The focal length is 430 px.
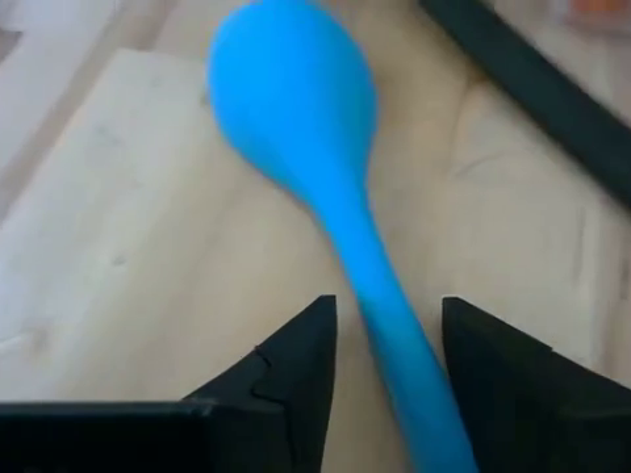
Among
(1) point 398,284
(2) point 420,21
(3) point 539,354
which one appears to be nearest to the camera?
(3) point 539,354

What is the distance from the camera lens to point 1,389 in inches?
4.05

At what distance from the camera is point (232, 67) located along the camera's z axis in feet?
0.370

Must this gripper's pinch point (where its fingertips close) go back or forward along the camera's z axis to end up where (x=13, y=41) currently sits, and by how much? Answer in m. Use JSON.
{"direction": "forward", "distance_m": 0.038}

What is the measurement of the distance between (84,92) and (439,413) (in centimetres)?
13.2

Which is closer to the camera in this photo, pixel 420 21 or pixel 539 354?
pixel 539 354

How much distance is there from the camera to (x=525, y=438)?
0.207ft

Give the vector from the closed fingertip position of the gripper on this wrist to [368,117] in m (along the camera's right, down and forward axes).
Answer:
(-0.005, -0.051, 0.002)

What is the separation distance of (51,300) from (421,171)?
9.6cm

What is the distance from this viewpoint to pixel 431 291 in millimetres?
93

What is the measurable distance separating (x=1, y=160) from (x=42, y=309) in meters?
0.049

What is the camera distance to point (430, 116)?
0.358ft

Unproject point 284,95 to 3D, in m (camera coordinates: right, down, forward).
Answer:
(-0.007, -0.035, 0.107)

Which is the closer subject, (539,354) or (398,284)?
(539,354)

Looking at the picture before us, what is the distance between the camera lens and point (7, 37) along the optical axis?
0.147 m

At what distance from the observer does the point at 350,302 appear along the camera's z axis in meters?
0.098

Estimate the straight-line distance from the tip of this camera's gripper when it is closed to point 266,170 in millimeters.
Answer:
48

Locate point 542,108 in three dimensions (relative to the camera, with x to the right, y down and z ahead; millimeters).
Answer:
(56, -32, 101)

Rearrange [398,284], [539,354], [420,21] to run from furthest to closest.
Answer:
[420,21]
[398,284]
[539,354]

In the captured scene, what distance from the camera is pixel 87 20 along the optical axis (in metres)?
0.145

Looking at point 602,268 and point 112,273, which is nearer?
point 602,268

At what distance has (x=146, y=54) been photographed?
0.135m

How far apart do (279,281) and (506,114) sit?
0.231ft

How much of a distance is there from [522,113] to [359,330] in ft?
0.222

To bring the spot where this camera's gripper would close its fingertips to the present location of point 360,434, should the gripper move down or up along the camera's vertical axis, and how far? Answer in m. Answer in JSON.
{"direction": "down", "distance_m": 0.021}

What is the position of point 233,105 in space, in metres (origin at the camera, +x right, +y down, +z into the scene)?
(-0.021, -0.034, 0.112)

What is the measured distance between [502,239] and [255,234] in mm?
58
